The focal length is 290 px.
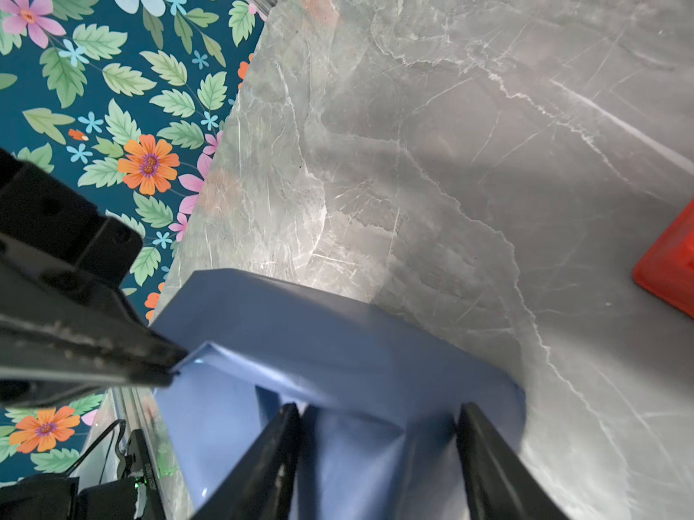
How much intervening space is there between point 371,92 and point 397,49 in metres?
0.049

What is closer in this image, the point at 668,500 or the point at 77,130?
the point at 668,500

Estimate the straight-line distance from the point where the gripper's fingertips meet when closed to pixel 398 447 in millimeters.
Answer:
22

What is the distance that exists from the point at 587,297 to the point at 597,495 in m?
0.091

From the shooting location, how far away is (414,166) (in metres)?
0.252

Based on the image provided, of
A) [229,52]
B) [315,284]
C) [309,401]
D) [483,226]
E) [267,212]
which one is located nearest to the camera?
[309,401]

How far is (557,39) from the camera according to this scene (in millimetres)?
189

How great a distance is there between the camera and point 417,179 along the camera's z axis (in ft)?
0.810

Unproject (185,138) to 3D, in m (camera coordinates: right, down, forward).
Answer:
(-0.325, -0.234, 0.626)

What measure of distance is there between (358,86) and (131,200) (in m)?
0.515

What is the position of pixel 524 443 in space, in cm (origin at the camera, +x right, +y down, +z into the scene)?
(10.1, 9.8, 15.7)

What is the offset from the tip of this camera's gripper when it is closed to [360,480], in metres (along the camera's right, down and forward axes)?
(-0.006, 0.005, -0.019)

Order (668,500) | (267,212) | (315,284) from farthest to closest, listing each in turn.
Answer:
1. (267,212)
2. (315,284)
3. (668,500)

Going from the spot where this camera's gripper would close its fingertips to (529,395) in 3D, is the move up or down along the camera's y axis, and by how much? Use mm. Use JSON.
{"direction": "down", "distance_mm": 26}

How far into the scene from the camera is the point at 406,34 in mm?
297

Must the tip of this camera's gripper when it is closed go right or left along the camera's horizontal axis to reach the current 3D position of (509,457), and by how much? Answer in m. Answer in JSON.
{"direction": "right", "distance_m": 0.032}

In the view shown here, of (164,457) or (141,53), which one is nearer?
(164,457)

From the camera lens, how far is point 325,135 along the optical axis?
0.354m

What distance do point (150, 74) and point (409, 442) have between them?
712 mm

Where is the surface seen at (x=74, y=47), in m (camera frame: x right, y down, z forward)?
(-0.426, -0.315, 0.501)

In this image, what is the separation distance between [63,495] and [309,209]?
0.430 metres

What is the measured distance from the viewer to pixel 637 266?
0.428 ft

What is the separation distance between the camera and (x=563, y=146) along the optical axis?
0.173m

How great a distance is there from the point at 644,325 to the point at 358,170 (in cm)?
24.7

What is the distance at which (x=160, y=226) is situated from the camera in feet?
2.132

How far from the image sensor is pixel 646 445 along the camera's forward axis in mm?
124

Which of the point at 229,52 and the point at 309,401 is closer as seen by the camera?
the point at 309,401
